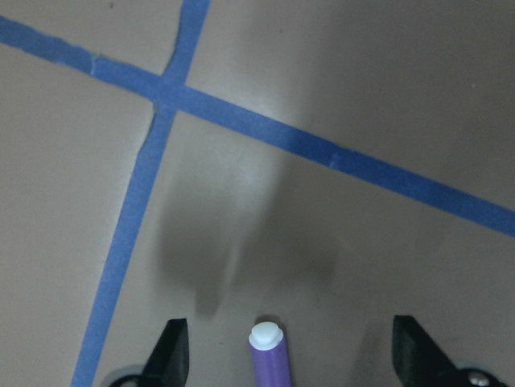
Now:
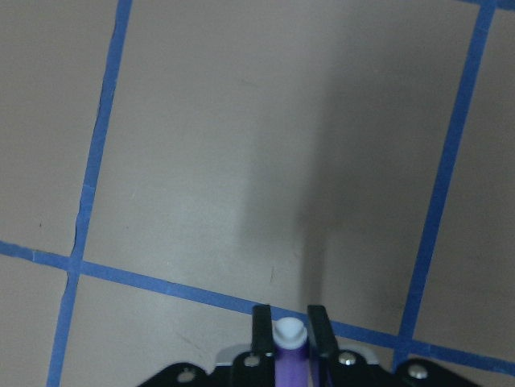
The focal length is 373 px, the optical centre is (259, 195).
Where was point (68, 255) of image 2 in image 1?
[160, 71]
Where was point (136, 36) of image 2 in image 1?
out of view
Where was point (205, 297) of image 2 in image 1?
[396, 179]
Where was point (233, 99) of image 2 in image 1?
out of view
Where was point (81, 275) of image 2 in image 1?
[180, 112]
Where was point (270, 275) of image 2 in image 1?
out of view
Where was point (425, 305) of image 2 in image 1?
out of view
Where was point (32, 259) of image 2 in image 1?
[90, 70]
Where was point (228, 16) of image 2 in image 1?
out of view
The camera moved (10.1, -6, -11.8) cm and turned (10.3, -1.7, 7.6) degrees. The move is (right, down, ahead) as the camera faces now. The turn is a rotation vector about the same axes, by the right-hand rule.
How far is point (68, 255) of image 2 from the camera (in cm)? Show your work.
In image 1: (160, 71)
Lens distortion: small
Without the rotation = (160, 71) rotated by (-10.3, 1.7, -7.6) degrees = (165, 155)
Shift in y = 155 − 255 = -100 px
Pixels from centre = 155 − 195 = -40 px
Depth = (focal length × move down − pixels from centre × move ahead) ÷ shift = (373 × (-6) − (-40) × (-11.8)) ÷ (-100) = (-2238 − 472) ÷ (-100) = -2710 ÷ (-100) = 27.1 cm
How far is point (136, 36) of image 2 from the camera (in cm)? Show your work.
In image 1: out of view, so can't triangulate
Estimated depth ≈ 26.1 cm
